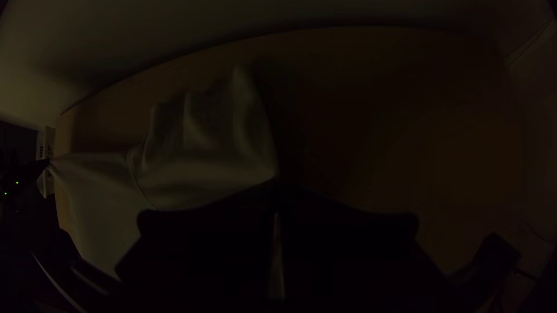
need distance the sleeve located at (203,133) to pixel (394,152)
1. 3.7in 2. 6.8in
2
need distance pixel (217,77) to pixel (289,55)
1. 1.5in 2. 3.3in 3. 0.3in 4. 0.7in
2
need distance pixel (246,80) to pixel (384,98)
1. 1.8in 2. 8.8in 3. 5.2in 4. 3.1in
3
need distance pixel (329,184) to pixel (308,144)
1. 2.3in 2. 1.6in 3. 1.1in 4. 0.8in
2
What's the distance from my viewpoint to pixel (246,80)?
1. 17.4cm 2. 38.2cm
1
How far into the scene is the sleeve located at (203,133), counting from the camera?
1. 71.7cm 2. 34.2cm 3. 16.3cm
3
